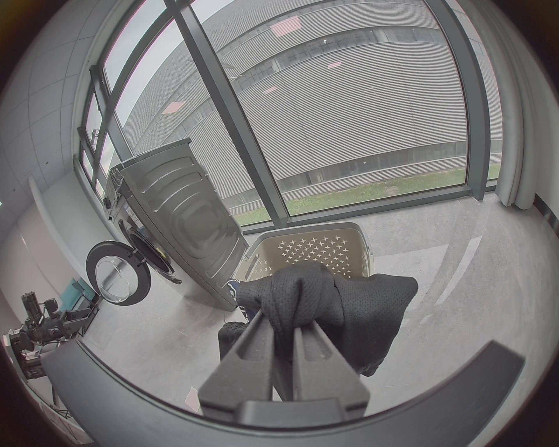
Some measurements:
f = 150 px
<question>Measure the straight-line distance from the surface at (312, 124) to the surface at (299, 182).
A) 0.800m B) 3.329m C) 1.632m D) 0.392m</question>
<answer>D</answer>
<question>Assess if the surface at (141, 242) is at a larger distance from the camera than the surface at (353, 213).
A) No B) Yes</question>
<answer>A</answer>
<question>What distance separates the surface at (299, 182) from the camera?
A) 2.201m B) 1.042m</question>
<answer>B</answer>
